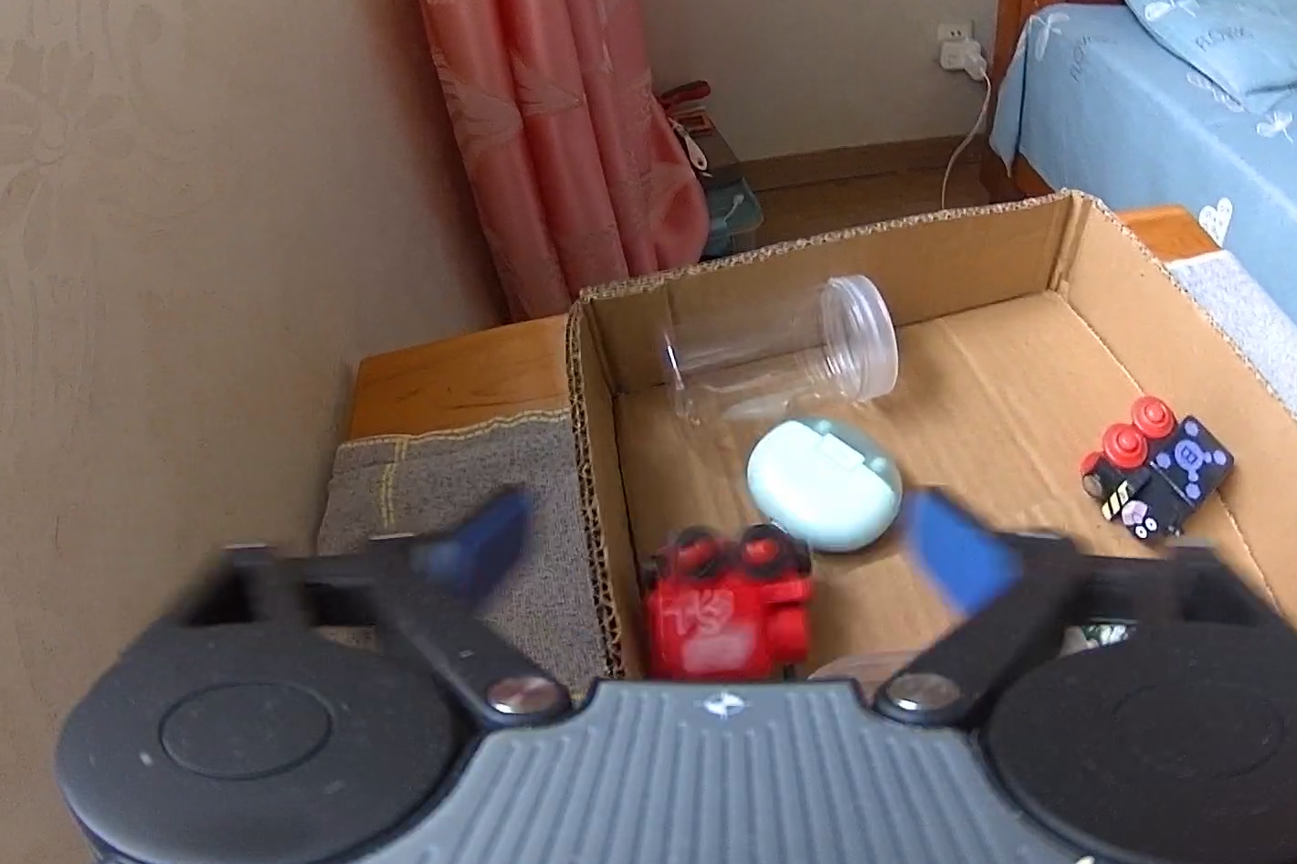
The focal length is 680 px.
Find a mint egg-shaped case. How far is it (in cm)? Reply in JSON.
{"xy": [823, 483], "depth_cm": 24.2}
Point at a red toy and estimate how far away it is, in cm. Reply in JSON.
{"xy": [732, 611], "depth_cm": 18.3}
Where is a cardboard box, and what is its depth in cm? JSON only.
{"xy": [1079, 268], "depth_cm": 31.9}
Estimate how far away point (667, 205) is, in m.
1.021
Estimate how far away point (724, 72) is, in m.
1.252
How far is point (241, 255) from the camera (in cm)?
26.2
